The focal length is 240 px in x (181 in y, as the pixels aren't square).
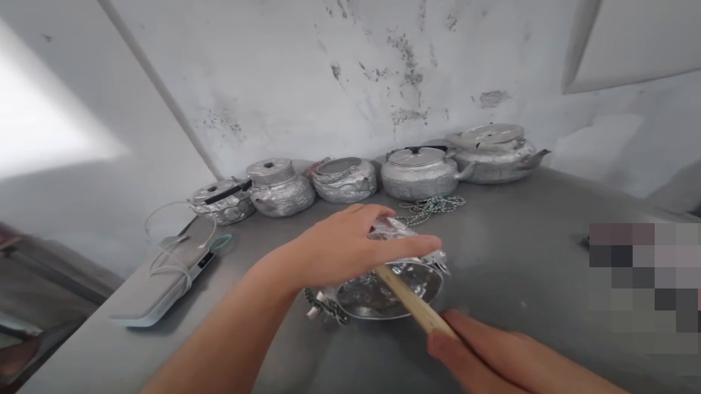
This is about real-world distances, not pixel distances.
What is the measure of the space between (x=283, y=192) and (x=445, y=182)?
0.32 m

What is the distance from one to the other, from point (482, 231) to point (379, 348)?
252mm

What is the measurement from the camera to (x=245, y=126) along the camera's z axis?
20.78 inches

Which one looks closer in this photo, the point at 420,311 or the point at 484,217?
the point at 420,311

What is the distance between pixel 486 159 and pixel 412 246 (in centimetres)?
35.6

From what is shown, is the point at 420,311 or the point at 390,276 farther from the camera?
the point at 390,276

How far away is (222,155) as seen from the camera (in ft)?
1.89

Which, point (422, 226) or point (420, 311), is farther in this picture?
point (422, 226)

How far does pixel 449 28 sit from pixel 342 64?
20.0 centimetres

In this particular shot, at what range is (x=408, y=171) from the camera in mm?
448

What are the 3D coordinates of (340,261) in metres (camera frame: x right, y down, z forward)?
(-0.008, 0.063, 0.179)

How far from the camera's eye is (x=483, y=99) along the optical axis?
52.4 cm

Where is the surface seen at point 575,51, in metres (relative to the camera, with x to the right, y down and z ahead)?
(0.410, -0.354, 0.466)

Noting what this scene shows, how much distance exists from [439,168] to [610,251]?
27.1 cm

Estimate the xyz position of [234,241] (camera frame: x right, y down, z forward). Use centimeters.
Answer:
(-24.8, 12.4, 48.5)

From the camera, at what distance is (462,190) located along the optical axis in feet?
1.65

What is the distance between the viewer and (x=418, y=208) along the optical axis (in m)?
0.46

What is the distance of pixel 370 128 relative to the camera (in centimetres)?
55.2

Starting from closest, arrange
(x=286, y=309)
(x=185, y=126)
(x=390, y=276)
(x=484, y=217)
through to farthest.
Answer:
(x=286, y=309), (x=390, y=276), (x=484, y=217), (x=185, y=126)

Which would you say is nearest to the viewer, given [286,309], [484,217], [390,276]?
[286,309]

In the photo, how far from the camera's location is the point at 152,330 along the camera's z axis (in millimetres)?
318

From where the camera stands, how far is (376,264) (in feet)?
0.60

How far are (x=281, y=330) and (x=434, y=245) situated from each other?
9.31 inches
